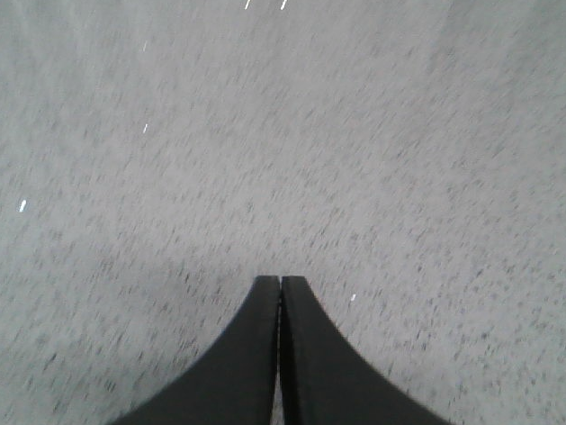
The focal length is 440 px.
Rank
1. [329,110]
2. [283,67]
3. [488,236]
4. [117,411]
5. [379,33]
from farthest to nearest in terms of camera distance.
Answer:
[379,33], [283,67], [329,110], [488,236], [117,411]

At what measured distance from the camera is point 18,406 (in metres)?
0.234

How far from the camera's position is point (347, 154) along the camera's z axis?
343 millimetres

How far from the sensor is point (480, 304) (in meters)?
0.272

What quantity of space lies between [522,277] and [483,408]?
9.0cm

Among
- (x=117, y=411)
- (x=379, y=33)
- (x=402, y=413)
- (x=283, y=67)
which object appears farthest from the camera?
(x=379, y=33)

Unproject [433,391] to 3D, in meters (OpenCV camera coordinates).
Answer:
(0.080, 0.095, 0.241)

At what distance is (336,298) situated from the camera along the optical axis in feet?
0.891

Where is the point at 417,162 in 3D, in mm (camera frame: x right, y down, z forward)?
(102, -38, 340)

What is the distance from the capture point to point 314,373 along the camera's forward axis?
0.072 m

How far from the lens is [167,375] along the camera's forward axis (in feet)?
0.802

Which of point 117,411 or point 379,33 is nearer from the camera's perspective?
point 117,411

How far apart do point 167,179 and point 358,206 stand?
0.459ft

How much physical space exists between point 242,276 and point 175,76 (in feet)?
0.694

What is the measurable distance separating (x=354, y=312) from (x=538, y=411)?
0.106 metres

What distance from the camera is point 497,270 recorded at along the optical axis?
286 mm

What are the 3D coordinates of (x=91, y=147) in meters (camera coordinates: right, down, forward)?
(-0.148, -0.051, 0.342)

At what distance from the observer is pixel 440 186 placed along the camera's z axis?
32.6 centimetres

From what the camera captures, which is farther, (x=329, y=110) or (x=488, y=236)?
(x=329, y=110)

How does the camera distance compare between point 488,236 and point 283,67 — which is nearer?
point 488,236

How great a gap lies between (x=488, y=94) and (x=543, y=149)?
7.0 cm

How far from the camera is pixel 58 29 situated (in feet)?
1.419

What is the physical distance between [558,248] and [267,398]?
0.968 ft
